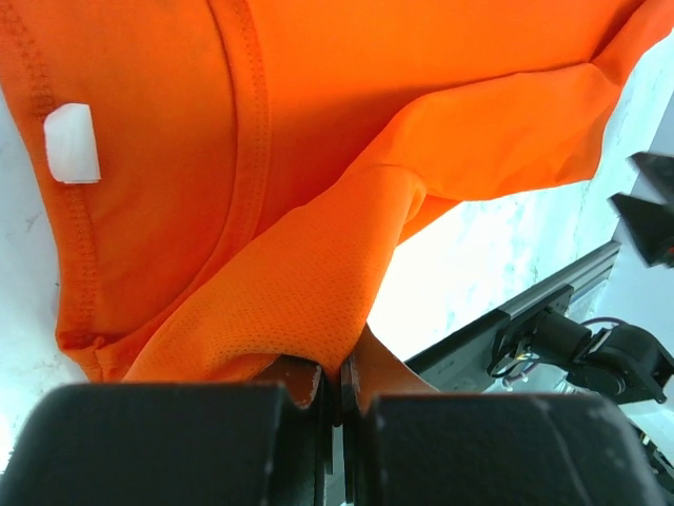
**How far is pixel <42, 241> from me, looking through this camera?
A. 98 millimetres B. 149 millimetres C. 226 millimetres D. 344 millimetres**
B

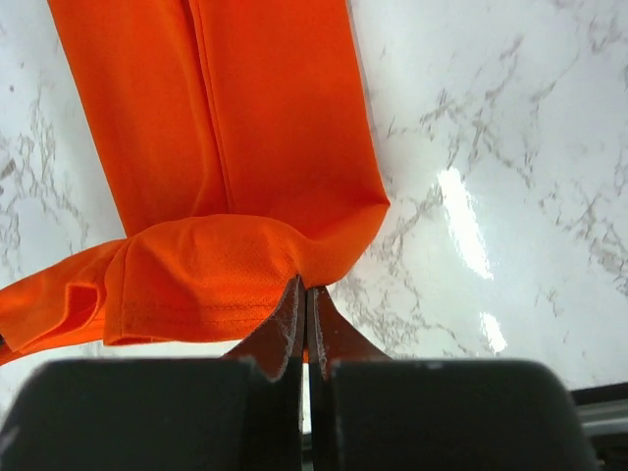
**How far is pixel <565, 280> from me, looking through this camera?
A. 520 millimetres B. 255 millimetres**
B

